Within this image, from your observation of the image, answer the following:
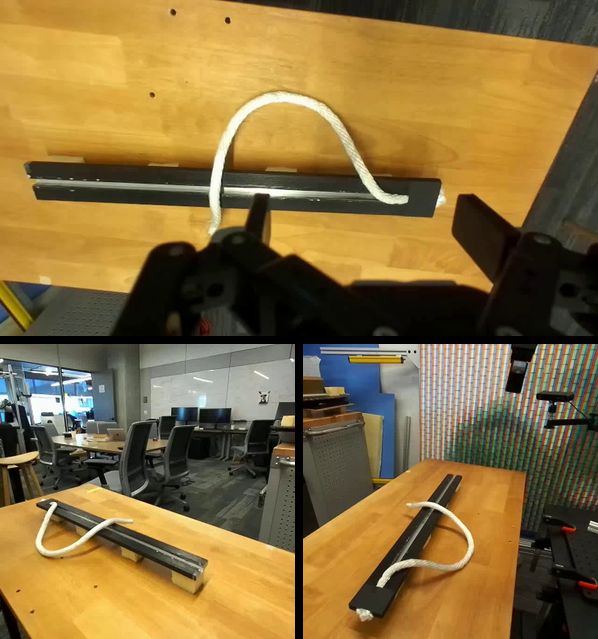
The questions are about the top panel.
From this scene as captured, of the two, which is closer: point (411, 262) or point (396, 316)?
point (396, 316)

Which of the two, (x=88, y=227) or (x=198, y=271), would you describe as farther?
(x=88, y=227)

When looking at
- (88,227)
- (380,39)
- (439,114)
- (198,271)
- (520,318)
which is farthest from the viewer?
(88,227)

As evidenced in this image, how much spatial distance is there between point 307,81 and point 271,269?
1.563 feet

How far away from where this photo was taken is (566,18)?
1.304 meters

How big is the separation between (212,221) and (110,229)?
0.238m

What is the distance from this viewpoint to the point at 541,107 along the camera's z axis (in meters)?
0.544

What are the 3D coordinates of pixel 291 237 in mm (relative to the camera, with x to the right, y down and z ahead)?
(-19, 132, 670)

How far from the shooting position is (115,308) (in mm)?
1371

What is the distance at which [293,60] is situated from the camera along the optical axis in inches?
20.67

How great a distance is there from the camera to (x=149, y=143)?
0.592 meters

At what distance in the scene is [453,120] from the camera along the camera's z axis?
55.8cm

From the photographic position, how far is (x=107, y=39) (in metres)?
0.520

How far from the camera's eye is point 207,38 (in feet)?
1.691

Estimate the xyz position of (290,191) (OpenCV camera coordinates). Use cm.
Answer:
(-1.8, 3.6, 56.6)

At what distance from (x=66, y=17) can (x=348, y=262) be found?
2.084 ft

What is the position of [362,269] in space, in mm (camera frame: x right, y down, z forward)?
(126, 202, 699)

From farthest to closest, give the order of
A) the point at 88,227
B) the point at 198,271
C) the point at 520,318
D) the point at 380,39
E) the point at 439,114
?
the point at 88,227, the point at 439,114, the point at 380,39, the point at 198,271, the point at 520,318

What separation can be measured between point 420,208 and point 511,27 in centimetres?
114.8

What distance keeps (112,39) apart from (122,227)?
13.85 inches

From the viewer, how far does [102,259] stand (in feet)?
2.320

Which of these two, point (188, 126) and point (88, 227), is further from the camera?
point (88, 227)

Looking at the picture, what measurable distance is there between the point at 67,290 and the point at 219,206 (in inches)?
50.84
